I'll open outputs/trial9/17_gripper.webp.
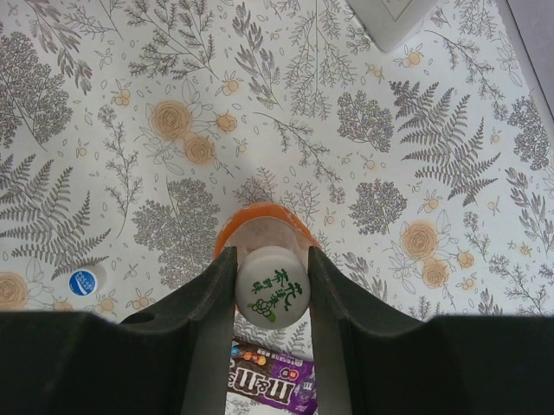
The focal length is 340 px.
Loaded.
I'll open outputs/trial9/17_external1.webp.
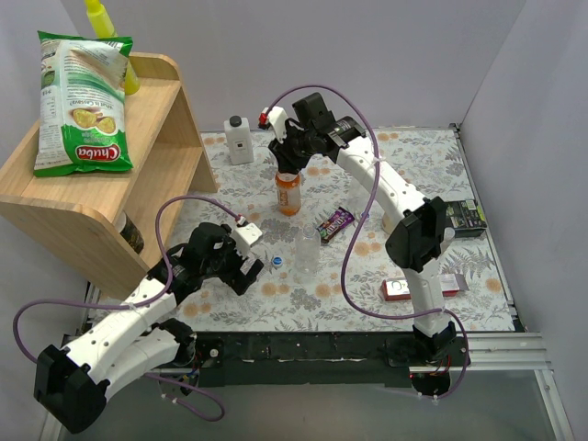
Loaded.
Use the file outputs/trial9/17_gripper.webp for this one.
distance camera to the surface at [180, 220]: 0.345 metres
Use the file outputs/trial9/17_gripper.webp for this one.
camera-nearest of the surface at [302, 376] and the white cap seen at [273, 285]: The white cap seen at [273, 285]
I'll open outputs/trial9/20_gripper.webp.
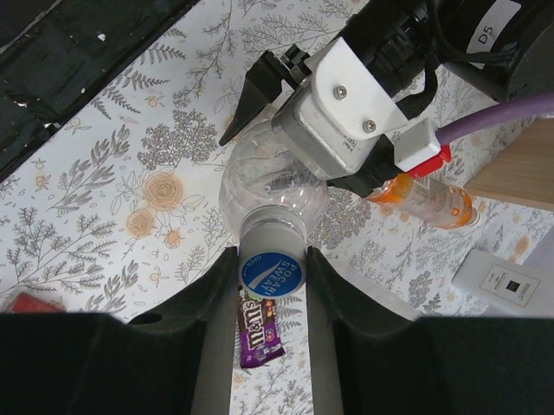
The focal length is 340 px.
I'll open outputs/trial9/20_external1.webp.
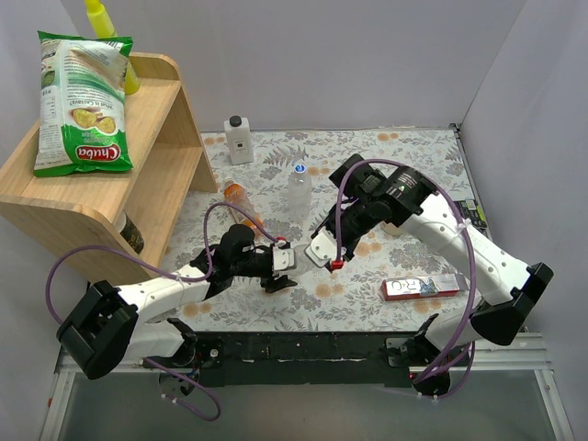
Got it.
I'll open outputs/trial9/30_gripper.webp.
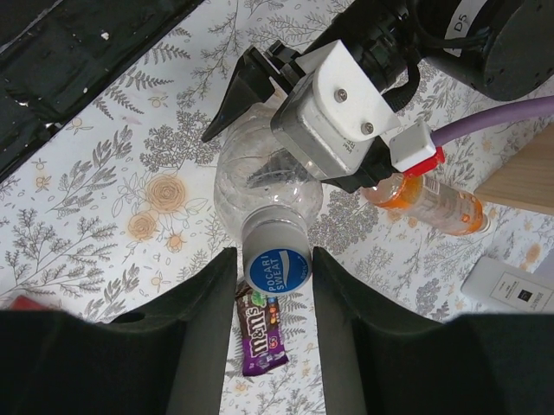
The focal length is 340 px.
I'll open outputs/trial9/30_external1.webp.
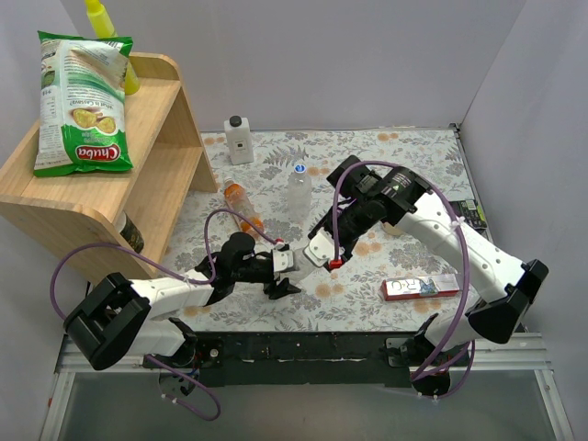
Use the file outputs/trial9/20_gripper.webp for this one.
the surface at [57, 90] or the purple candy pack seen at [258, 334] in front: The surface at [57, 90]
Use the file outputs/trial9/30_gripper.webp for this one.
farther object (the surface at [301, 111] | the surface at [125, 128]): The surface at [125, 128]
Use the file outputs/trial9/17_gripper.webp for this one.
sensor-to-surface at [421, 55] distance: 0.357 metres
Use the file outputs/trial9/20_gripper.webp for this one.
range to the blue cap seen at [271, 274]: 0.137 metres
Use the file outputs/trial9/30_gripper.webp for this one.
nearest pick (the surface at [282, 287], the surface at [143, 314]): The surface at [143, 314]
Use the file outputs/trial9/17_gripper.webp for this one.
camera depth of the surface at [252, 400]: 0.357 metres
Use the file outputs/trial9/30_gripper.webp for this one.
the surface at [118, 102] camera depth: 0.319 metres
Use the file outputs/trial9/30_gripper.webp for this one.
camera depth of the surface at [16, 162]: 0.301 metres
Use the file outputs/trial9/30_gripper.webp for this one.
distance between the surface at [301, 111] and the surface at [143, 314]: 0.101 metres
